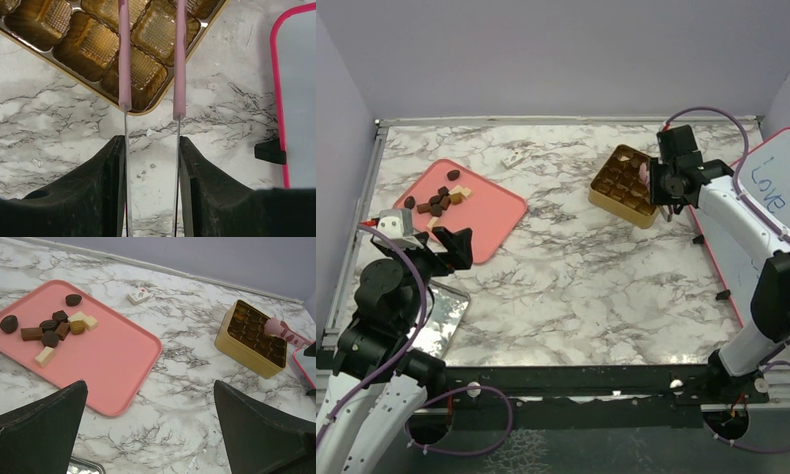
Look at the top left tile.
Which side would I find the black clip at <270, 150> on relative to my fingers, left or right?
Easy: right.
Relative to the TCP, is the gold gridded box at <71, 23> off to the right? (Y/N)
N
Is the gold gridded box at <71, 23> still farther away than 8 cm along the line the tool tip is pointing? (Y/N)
Y
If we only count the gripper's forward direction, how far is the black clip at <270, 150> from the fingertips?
Around 0.052 m to go.
